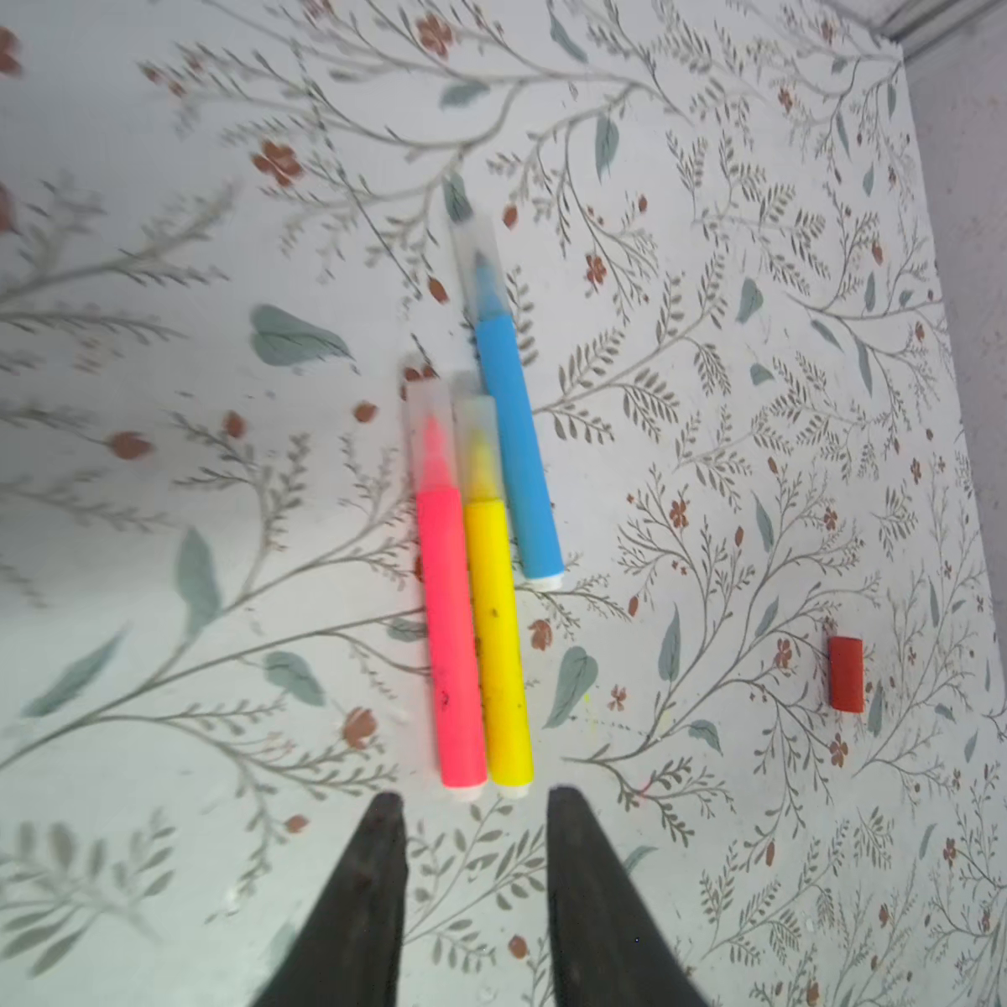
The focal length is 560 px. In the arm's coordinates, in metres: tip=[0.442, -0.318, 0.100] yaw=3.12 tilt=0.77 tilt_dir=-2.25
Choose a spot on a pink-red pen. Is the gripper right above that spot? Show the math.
Pink-red pen: at (455, 669)
Where the gripper would land: (317, 706)
Gap right in the picture ~ 0.042 m
Gap up in the picture ~ 0.009 m
Picture right, in the arm's axes = (cos(yaw), sin(yaw)) = (cos(3.12), sin(3.12)) = (-1.000, 0.022)
Picture up, in the arm's axes = (-sin(yaw), cos(yaw)) = (-0.022, -1.000)
Move = gap right * picture right + gap up * picture up = 0.042 * (-1.000, 0.022) + 0.009 * (-0.022, -1.000) = (-0.042, -0.008) m
Goal = tip + move = (0.442, -0.318) + (-0.042, -0.008) = (0.400, -0.326) m
Distance to move = sqrt((-0.042)**2 + (-0.008)**2) = 0.043 m
Lined up (within 0.02 m)? 0.043 >= 0.02, so no
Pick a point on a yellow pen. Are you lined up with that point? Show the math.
Yellow pen: at (510, 764)
Where the gripper would land: (317, 706)
Gap right in the picture ~ 0.065 m
Gap up in the picture ~ -0.024 m
Picture right, in the arm's axes = (cos(yaw), sin(yaw)) = (cos(3.12), sin(3.12)) = (-1.000, 0.022)
Picture up, in the arm's axes = (-sin(yaw), cos(yaw)) = (-0.022, -1.000)
Move = gap right * picture right + gap up * picture up = 0.065 * (-1.000, 0.022) + (-0.024) * (-0.022, -1.000) = (-0.064, 0.025) m
Goal = tip + move = (0.442, -0.318) + (-0.064, 0.025) = (0.378, -0.293) m
Distance to move = sqrt((-0.064)**2 + 0.025**2) = 0.069 m
Lined up (within 0.02 m)? 0.069 >= 0.02, so no
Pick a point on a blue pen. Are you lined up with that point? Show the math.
Blue pen: at (472, 232)
Where the gripper would land: (317, 706)
Gap right in the picture ~ 0.050 m
Gap up in the picture ~ 0.157 m
Picture right, in the arm's axes = (cos(yaw), sin(yaw)) = (cos(3.12), sin(3.12)) = (-1.000, 0.022)
Picture up, in the arm's axes = (-sin(yaw), cos(yaw)) = (-0.022, -1.000)
Move = gap right * picture right + gap up * picture up = 0.050 * (-1.000, 0.022) + 0.157 * (-0.022, -1.000) = (-0.053, -0.156) m
Goal = tip + move = (0.442, -0.318) + (-0.053, -0.156) = (0.389, -0.474) m
Distance to move = sqrt((-0.053)**2 + (-0.156)**2) = 0.165 m
Lined up (within 0.02 m)? 0.165 >= 0.02, so no
